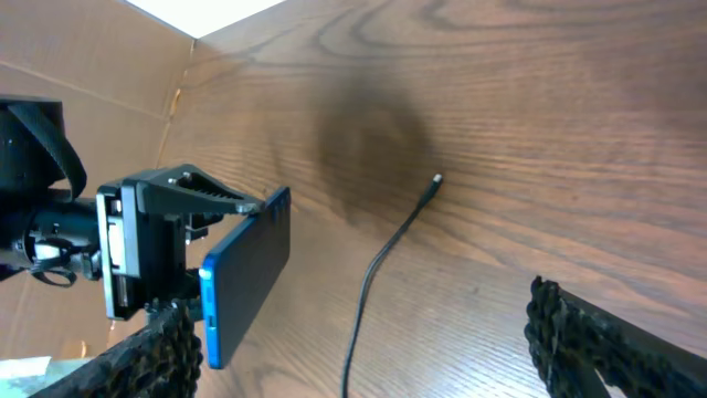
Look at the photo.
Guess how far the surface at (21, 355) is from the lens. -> Approximately 76.4 centimeters
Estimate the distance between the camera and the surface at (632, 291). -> Approximately 22.4 centimeters
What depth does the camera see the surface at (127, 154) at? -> Approximately 83.4 centimeters
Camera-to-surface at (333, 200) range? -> Approximately 42.7 centimeters
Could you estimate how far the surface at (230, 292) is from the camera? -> Approximately 20.8 centimeters
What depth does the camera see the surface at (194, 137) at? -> Approximately 75.2 centimeters
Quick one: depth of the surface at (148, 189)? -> Approximately 22.3 centimeters
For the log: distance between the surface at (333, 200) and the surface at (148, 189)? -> Approximately 23.0 centimeters
